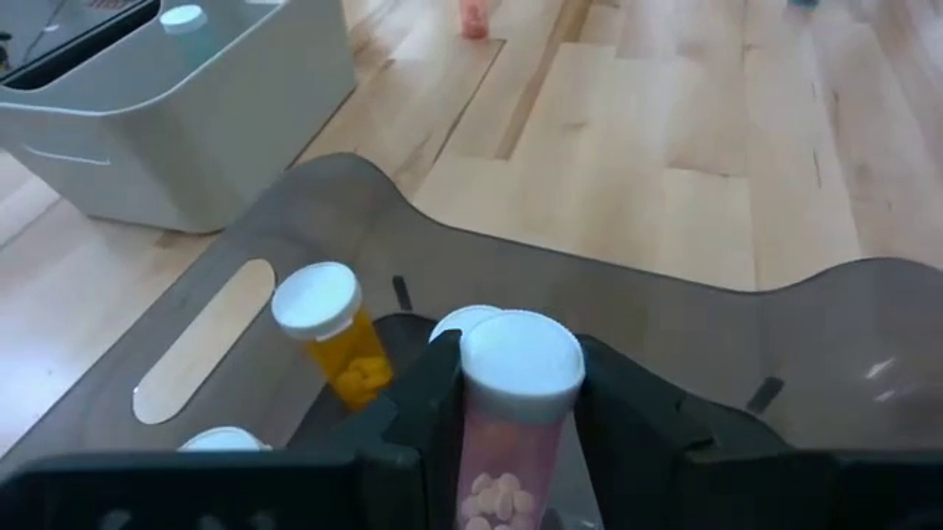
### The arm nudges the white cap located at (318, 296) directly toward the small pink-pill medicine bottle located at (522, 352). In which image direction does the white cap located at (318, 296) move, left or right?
right

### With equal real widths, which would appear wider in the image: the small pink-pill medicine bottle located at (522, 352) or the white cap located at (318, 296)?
the small pink-pill medicine bottle

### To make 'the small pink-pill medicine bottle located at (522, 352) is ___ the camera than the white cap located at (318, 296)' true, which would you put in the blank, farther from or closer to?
closer to

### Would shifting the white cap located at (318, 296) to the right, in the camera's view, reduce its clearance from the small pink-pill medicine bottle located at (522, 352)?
yes

